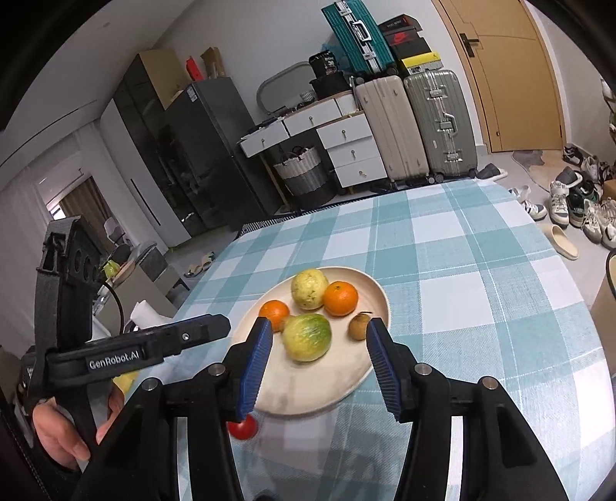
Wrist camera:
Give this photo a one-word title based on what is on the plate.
Fruit
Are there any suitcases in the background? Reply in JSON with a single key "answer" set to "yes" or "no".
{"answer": "yes"}
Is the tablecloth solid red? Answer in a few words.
No, it's blue-and-white checked.
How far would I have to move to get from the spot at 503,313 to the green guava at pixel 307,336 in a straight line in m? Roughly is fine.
0.2 meters
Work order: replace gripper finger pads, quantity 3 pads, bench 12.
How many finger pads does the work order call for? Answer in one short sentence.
The work order calls for 3 pads.
